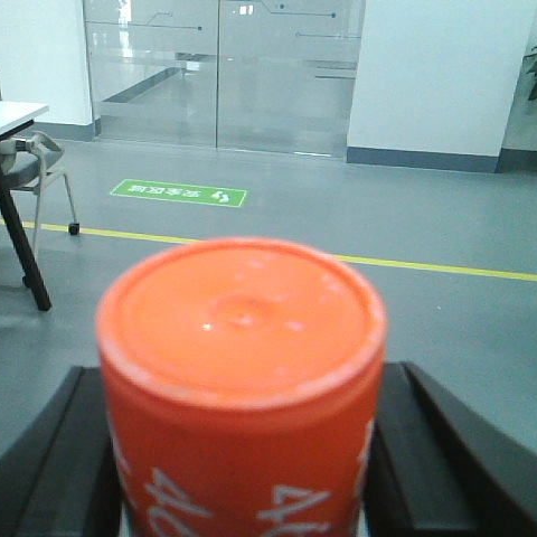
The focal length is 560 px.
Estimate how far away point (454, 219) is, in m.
2.969
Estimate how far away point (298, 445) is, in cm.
7.4
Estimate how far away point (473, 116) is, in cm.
359.3
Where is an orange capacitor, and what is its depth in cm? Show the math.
Pixel: (242, 326)
Edge pixels: (104, 387), (378, 387)
Size in pixels = 378 - 104 = 274 px
True size ~ 3.9 cm
Depth = focal length * true size / size in pixels = 560 * 3.9 / 274 = 8.0 cm
